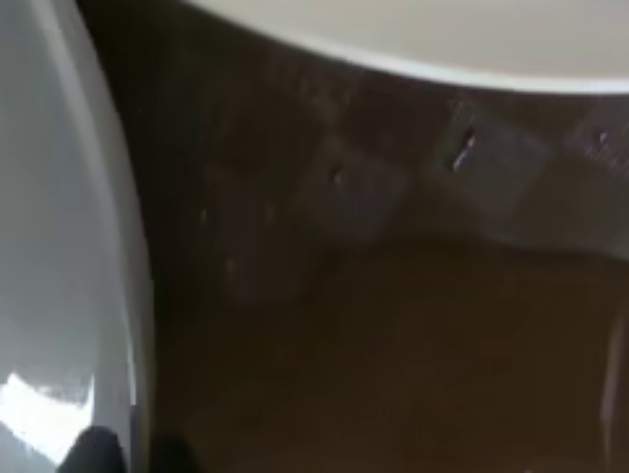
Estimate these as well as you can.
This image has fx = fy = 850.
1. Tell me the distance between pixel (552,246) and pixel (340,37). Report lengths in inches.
roughly 1.6 inches
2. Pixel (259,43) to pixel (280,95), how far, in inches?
roughly 0.3 inches
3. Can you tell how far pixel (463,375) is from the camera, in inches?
roughly 4.9 inches
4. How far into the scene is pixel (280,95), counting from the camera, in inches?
roughly 4.7 inches
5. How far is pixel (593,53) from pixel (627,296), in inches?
roughly 1.4 inches
